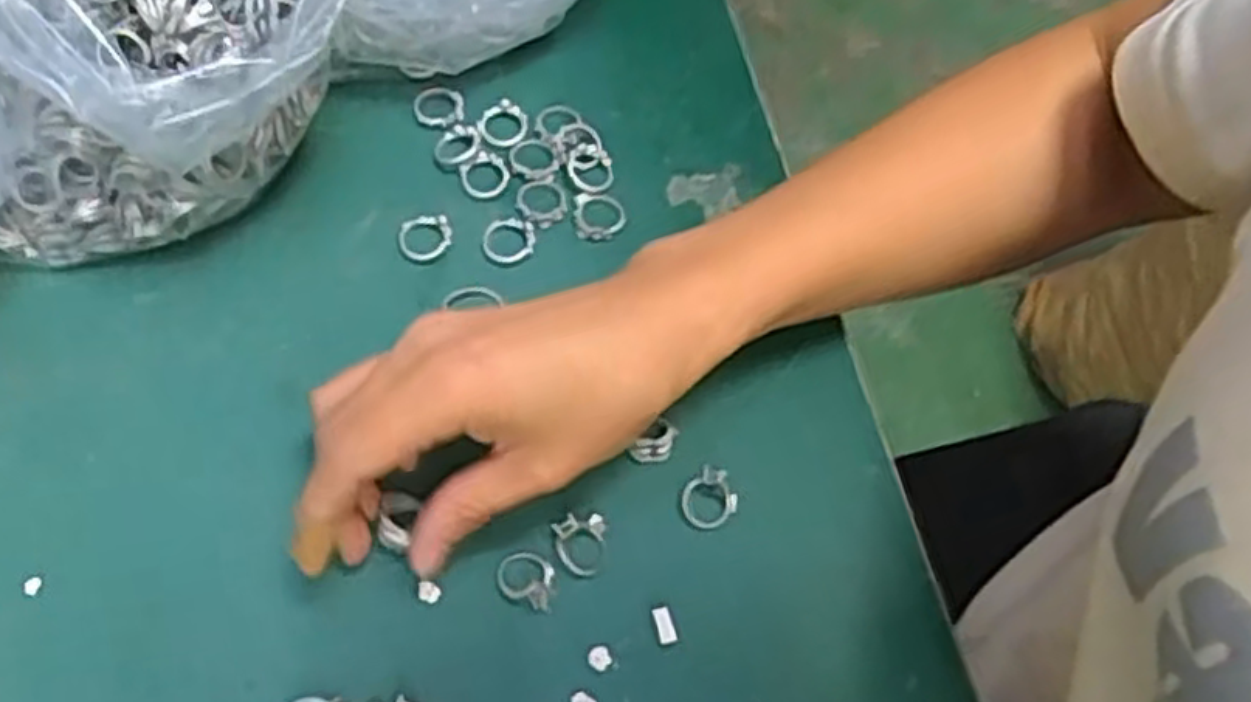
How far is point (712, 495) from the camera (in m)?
0.354
